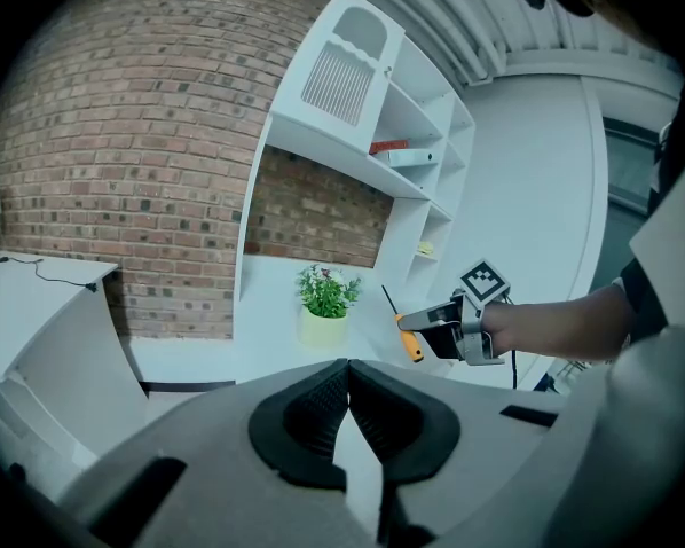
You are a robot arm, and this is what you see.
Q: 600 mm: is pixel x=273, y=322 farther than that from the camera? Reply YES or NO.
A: NO.
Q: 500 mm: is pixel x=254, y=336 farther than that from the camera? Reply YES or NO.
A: NO.
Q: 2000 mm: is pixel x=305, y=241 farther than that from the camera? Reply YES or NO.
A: NO.
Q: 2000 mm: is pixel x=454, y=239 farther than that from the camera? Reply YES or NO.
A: NO.
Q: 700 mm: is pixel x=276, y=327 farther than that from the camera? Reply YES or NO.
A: NO.
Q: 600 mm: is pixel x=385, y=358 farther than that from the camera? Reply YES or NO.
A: NO.
